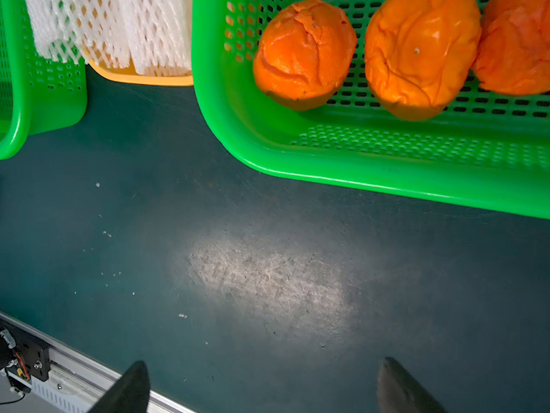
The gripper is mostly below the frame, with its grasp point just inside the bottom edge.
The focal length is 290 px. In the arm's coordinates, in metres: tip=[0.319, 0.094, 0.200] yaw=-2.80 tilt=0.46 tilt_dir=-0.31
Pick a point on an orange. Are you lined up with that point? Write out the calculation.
Orange: at (309, 39)
Going straight down, the gripper lands at: (336, 236)
Offset right in the picture ≈ -0.015 m
Offset up in the picture ≈ 0.137 m
Picture right, in the arm's axes = (cos(yaw), sin(yaw)) = (cos(-2.80), sin(-2.80)) = (-0.942, -0.335)
Picture up, in the arm's axes = (-sin(yaw), cos(yaw)) = (0.335, -0.942)
Move = offset right × picture right + offset up × picture up = -0.015 × (-0.942, -0.335) + 0.137 × (0.335, -0.942) = (0.060, -0.124) m
Target = tip + move = (0.319, 0.094) + (0.060, -0.124) = (0.379, -0.030) m
Length of the move = √(0.060² + (-0.124)²) = 0.138 m
Lined up (within 0.02 m)? 0.138 ≥ 0.02, so no
